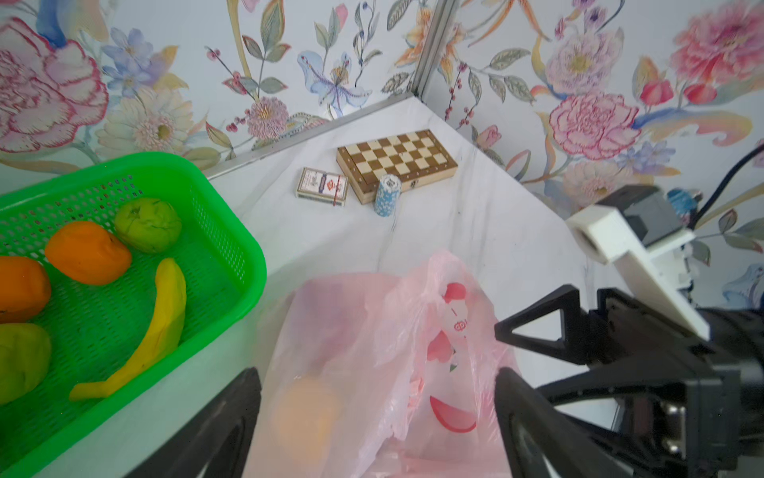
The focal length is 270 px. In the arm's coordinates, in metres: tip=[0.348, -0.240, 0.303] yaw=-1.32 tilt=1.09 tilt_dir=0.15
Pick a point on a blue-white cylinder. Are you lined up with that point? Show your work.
Blue-white cylinder: pixel (387, 194)
Going straight down, the gripper lands at: (329, 421)
Gap right in the image ≈ 0.066 m
Gap up in the image ≈ 0.306 m
Image right, in the arm's axes = (cos(yaw), sin(yaw)) = (cos(-1.32), sin(-1.32)) = (0.248, -0.969)
Image up, in the arm's axes = (-sin(yaw), cos(yaw)) = (0.969, 0.248)
Move = gap right × image right + gap up × image up = 0.066 × (0.248, -0.969) + 0.306 × (0.969, 0.248) = (0.313, 0.012) m
Goal = tip + move = (0.348, -0.240) + (0.313, 0.012) = (0.661, -0.228) m
Length of the move = √(0.313² + 0.012²) = 0.313 m
Lined up (within 0.02 m)? 0.313 ≥ 0.02, so no
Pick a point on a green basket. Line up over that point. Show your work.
Green basket: pixel (248, 265)
Going straight down, the gripper lands at: (329, 421)
Gap right in the image ≈ -0.120 m
Gap up in the image ≈ 0.149 m
Image right, in the arm's axes = (cos(yaw), sin(yaw)) = (cos(-1.32), sin(-1.32)) = (0.248, -0.969)
Image up, in the arm's axes = (-sin(yaw), cos(yaw)) = (0.969, 0.248)
Move = gap right × image right + gap up × image up = -0.120 × (0.248, -0.969) + 0.149 × (0.969, 0.248) = (0.115, 0.153) m
Goal = tip + move = (0.348, -0.240) + (0.115, 0.153) = (0.463, -0.087) m
Length of the move = √(0.115² + 0.153²) = 0.191 m
Lined up to begin with (within 0.02 m)? 0.191 ≥ 0.02, so no
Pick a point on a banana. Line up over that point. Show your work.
Banana: pixel (161, 327)
Going straight down, the gripper lands at: (329, 421)
Gap right in the image ≈ -0.204 m
Gap up in the image ≈ 0.083 m
Image right, in the arm's axes = (cos(yaw), sin(yaw)) = (cos(-1.32), sin(-1.32)) = (0.248, -0.969)
Image up, in the arm's axes = (-sin(yaw), cos(yaw)) = (0.969, 0.248)
Move = gap right × image right + gap up × image up = -0.204 × (0.248, -0.969) + 0.083 × (0.969, 0.248) = (0.030, 0.218) m
Goal = tip + move = (0.348, -0.240) + (0.030, 0.218) = (0.378, -0.022) m
Length of the move = √(0.030² + 0.218²) = 0.220 m
Lined up to begin with (within 0.02 m)? 0.220 ≥ 0.02, so no
